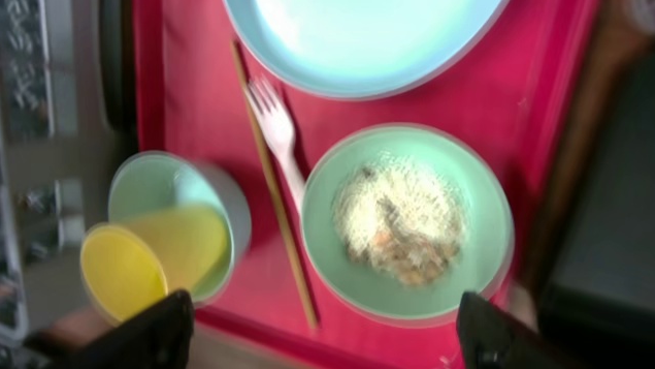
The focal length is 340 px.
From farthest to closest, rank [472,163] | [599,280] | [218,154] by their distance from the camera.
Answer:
[218,154]
[599,280]
[472,163]

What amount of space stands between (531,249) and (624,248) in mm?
50

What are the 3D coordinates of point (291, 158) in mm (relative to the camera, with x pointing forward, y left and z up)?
(248, 27, 19)

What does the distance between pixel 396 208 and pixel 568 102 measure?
0.379 ft

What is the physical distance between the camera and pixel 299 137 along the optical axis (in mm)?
251

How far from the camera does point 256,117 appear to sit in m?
0.25

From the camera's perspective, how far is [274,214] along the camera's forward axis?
0.894ft

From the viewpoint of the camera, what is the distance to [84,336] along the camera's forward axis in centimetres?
40.1

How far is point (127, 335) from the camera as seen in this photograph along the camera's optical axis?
6.5 centimetres

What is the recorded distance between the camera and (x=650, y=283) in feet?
0.66

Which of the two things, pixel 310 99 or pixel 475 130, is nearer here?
pixel 475 130

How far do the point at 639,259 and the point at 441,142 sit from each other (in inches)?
5.65

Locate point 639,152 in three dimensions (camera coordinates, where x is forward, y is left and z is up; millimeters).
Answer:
(188, -175, 18)

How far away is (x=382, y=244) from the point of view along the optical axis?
0.741 feet

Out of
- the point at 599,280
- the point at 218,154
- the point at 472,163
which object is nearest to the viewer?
the point at 472,163

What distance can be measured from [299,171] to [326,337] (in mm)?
144

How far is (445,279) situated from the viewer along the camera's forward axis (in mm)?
222

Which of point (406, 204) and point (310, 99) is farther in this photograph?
point (310, 99)

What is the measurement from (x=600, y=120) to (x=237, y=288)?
0.962 ft

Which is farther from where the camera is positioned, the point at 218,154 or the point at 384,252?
the point at 218,154

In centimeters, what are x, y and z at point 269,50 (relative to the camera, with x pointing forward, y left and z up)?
(23.5, 4.1, 9.5)

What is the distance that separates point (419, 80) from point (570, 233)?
0.13 meters

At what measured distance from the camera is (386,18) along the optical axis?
0.21 m
